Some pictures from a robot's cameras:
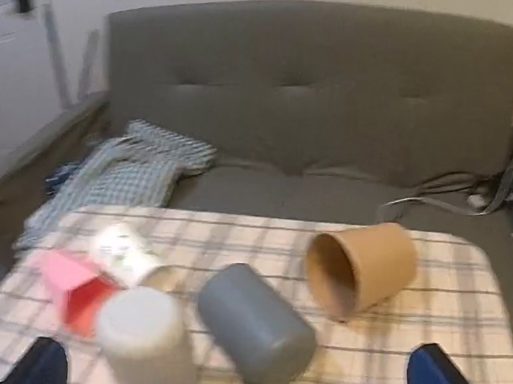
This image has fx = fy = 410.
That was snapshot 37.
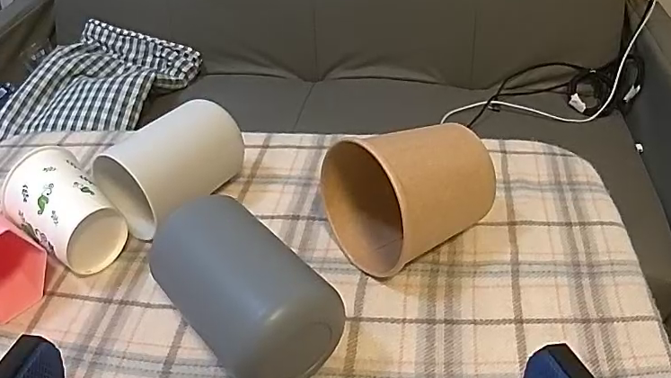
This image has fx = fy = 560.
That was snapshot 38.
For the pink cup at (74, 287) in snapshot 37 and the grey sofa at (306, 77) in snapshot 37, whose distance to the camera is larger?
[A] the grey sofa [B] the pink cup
[A] the grey sofa
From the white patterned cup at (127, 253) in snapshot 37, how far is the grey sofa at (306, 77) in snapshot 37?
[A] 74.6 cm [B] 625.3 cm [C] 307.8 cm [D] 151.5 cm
[A] 74.6 cm
